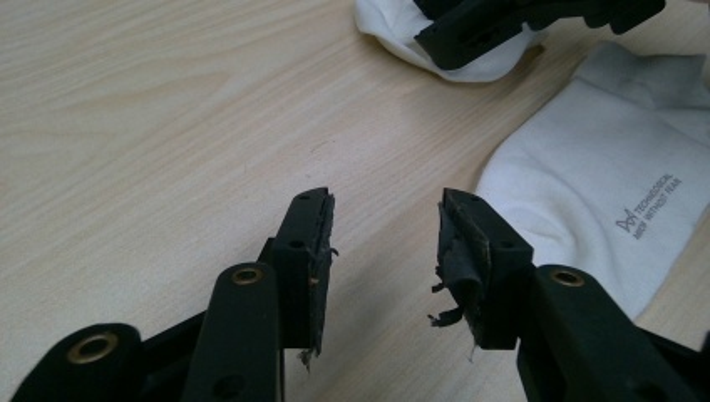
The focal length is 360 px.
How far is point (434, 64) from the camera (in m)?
0.174
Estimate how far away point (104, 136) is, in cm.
14.8
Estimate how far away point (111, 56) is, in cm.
16.9
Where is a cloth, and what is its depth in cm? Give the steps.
Location: (595, 180)
Opposite edges: (541, 112), (702, 210)
Size in the image = sqrt((702 - 541)^2 + (210 - 112)^2) = 188 px
Physical size: about 8.1 cm
Depth = focal length * physical size / size in the image = 360 * 8.1 / 188 = 15.5 cm
